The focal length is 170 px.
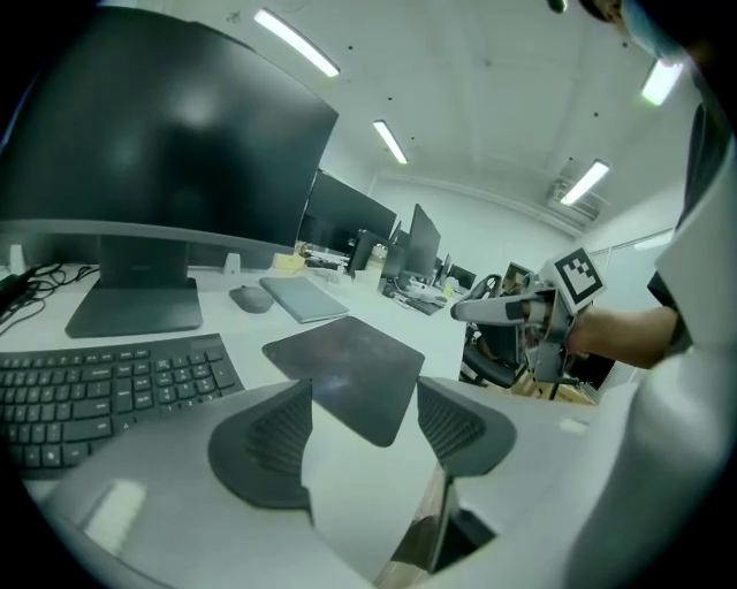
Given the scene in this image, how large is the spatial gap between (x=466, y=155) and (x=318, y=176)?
3.771 m

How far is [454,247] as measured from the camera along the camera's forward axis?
350.2 cm

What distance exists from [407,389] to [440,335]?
0.340 metres

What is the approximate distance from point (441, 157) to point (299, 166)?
439.9 cm

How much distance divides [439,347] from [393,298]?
0.379m

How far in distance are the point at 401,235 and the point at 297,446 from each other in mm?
1645

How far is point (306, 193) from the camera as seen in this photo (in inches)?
11.79

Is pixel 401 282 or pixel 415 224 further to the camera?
pixel 401 282

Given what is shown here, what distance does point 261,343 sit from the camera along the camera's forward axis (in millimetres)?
227

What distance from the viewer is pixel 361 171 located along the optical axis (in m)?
3.760

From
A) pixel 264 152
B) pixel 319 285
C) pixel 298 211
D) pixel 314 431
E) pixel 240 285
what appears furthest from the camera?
pixel 319 285

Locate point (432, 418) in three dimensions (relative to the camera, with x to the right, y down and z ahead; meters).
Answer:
(0.034, 0.067, 0.078)

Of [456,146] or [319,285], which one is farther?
[456,146]

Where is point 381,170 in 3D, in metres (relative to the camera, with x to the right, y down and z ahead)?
(0.384, -3.431, 4.246)

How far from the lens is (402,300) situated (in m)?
0.783

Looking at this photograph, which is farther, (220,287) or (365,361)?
(220,287)

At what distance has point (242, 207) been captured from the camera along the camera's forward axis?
22.0cm

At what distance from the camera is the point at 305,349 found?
254 millimetres

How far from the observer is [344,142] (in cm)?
305.8

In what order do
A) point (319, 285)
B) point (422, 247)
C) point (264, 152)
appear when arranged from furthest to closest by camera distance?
1. point (422, 247)
2. point (319, 285)
3. point (264, 152)

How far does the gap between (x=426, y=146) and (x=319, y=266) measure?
403.3 cm

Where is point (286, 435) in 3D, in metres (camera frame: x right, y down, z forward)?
(-0.037, 0.065, 0.062)

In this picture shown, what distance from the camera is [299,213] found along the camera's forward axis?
0.306 meters
